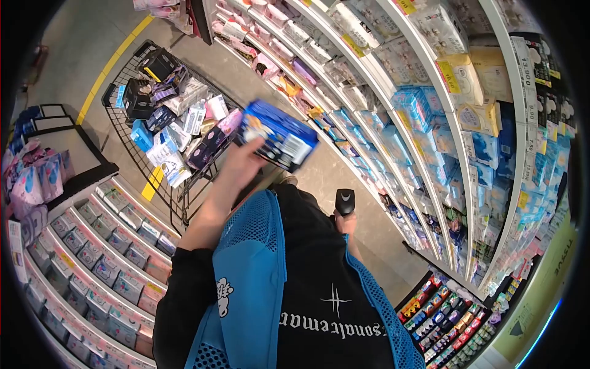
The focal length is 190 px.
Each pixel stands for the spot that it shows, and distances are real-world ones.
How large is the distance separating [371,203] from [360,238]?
448 mm

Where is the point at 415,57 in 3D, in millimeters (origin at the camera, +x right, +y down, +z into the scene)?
(340, -346, 358)

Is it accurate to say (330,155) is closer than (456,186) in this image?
No

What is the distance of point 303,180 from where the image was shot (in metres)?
1.557

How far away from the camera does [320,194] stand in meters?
1.657

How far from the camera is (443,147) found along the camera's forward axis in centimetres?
49.5

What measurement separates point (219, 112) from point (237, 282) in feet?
1.869

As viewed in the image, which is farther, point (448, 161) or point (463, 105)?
point (448, 161)

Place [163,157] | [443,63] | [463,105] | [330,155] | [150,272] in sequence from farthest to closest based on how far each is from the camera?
[330,155]
[150,272]
[163,157]
[463,105]
[443,63]

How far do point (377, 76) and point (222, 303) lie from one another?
27.46 inches

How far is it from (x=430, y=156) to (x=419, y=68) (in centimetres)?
35.5

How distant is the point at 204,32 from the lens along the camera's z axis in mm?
890

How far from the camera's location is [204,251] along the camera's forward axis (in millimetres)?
333

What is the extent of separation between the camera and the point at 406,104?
1.615 feet

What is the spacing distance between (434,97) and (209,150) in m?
0.779

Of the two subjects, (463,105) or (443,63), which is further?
(463,105)

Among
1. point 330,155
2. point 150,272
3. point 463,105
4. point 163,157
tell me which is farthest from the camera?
point 330,155

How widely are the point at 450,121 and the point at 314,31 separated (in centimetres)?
54.7

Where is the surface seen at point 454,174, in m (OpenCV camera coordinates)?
(0.734, -0.035, 0.635)

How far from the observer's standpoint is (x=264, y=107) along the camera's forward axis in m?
0.332

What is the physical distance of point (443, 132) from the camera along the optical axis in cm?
46.8

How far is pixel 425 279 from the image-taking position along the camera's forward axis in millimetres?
2969

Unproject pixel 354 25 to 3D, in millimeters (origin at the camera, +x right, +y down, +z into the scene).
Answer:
(167, -431, 367)
